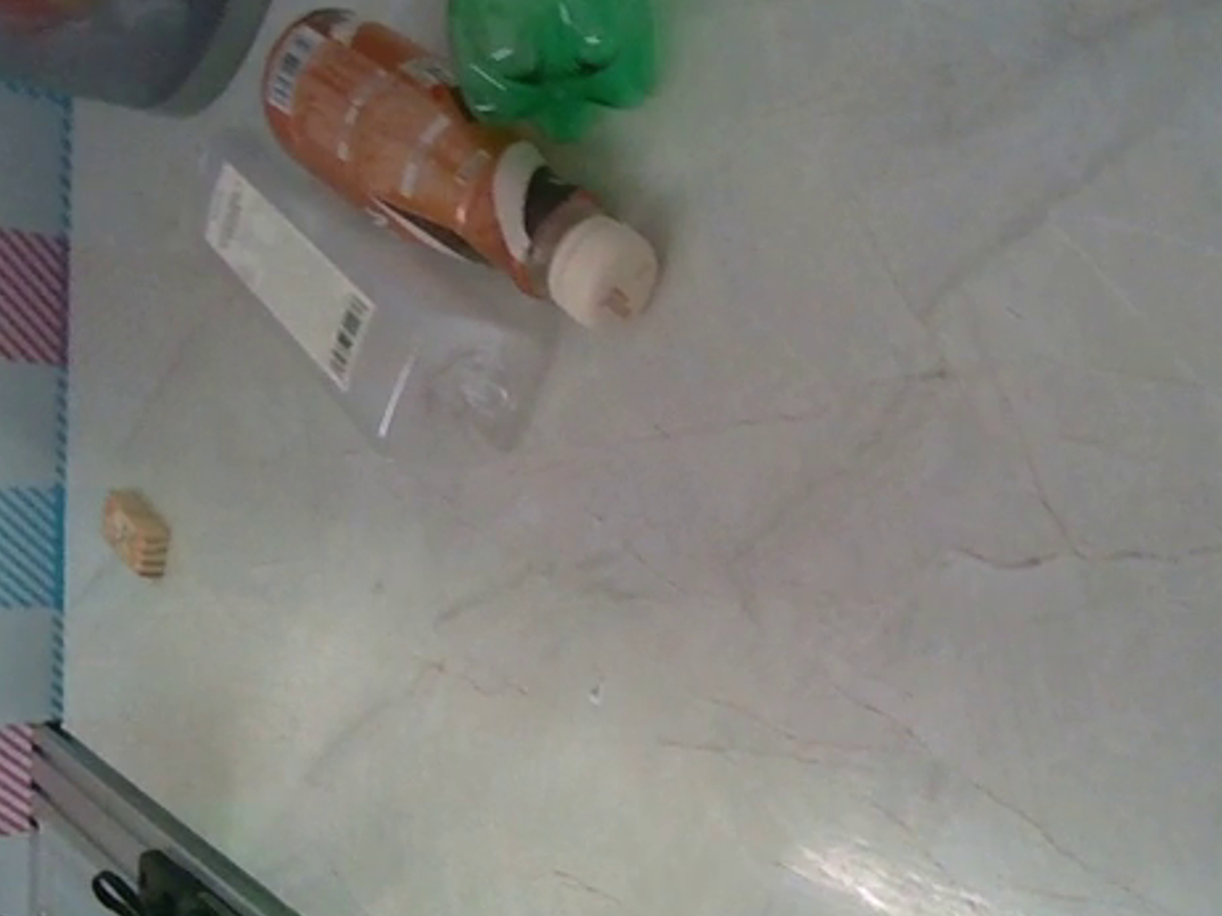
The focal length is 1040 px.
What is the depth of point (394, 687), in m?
0.442
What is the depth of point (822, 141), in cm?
28.7
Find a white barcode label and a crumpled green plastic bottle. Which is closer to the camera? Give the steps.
White barcode label: pixel (302, 281), depth ≈ 36.5 cm
Crumpled green plastic bottle: pixel (550, 25), depth ≈ 29.0 cm
Depths: 29.0 < 36.5
Closer to the camera: crumpled green plastic bottle
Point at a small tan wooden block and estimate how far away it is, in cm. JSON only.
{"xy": [138, 531], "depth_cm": 58.3}
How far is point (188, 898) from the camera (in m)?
0.565
